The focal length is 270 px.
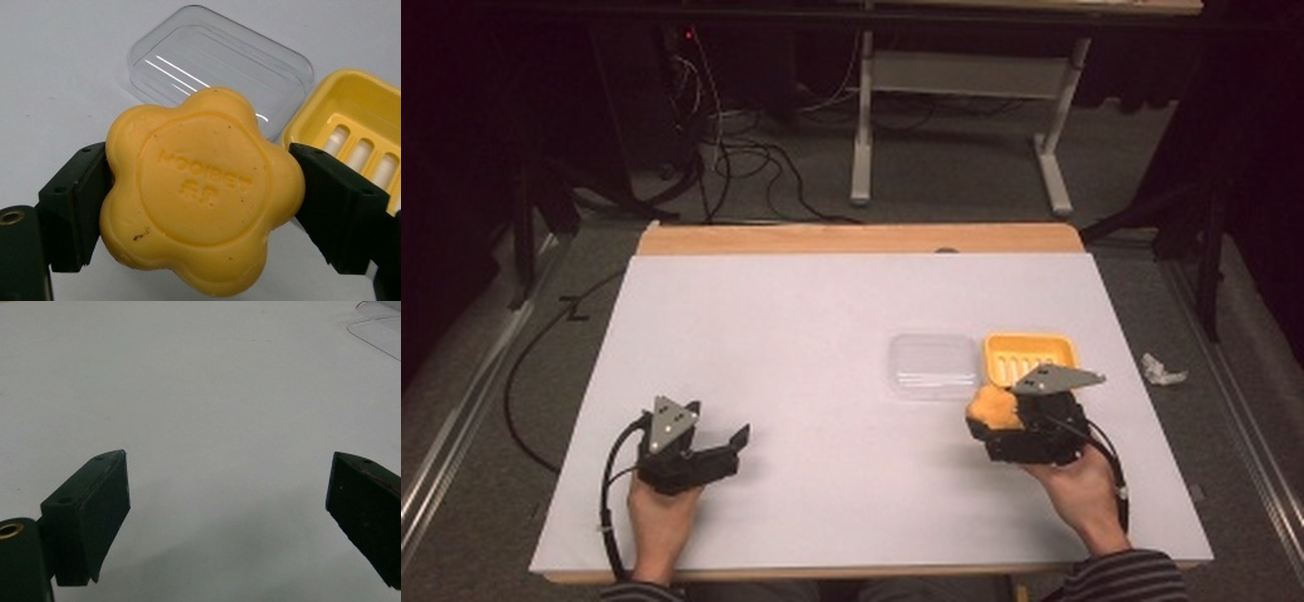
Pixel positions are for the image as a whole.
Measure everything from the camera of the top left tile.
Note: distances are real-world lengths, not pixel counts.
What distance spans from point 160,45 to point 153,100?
61mm

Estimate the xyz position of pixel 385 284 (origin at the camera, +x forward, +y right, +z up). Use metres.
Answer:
(0.067, 0.042, -0.031)

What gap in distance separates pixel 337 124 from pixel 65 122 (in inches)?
7.75

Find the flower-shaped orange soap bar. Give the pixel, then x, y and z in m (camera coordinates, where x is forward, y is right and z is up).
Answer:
[201,200], at (0.071, 0.000, -0.013)

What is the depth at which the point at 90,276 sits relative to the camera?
14.6 centimetres

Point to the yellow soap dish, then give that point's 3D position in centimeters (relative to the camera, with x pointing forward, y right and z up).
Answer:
(374, 119), at (20.1, 12.0, 2.1)

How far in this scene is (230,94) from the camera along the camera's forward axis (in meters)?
0.083

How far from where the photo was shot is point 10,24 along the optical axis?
23.7 cm

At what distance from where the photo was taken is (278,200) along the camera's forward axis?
74 mm

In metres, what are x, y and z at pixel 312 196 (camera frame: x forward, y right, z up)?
(0.085, 0.033, -0.014)

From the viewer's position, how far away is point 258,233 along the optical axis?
0.071 m

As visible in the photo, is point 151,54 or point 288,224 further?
point 151,54

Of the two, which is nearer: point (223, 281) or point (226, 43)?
point (223, 281)

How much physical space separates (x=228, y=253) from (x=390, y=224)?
39 millimetres

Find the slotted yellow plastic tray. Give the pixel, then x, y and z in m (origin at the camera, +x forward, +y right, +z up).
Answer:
(376, 144), at (0.198, 0.120, 0.004)

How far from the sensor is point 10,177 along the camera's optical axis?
168 mm

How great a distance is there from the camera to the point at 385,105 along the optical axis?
19.3 cm

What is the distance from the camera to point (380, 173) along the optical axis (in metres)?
0.191

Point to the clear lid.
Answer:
[204, 59]

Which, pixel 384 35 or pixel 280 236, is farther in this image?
pixel 384 35
